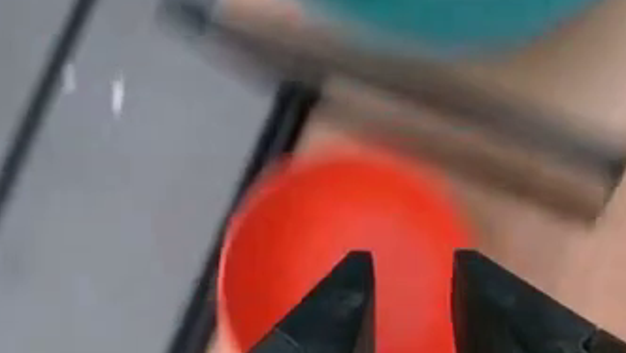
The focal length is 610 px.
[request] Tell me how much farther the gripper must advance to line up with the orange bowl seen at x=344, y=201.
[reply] It's 27.0cm.
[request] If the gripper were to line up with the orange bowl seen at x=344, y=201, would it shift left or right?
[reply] I'm going with left.
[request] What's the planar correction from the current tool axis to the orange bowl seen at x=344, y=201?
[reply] Shift 2.6cm left and 9.9cm down.
